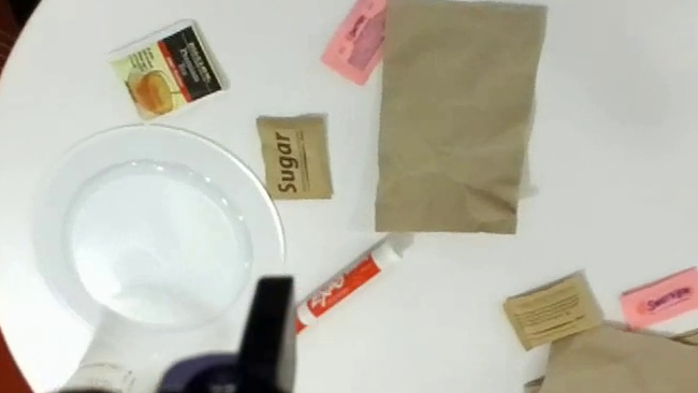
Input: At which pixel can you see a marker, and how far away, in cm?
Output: x=348, y=281, 59.5 centimetres
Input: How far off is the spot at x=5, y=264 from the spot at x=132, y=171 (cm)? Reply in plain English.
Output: From the spot at x=132, y=171 to the spot at x=5, y=264 it is 12.7 centimetres.
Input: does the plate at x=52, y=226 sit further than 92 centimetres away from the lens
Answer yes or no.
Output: no
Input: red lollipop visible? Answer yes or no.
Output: no
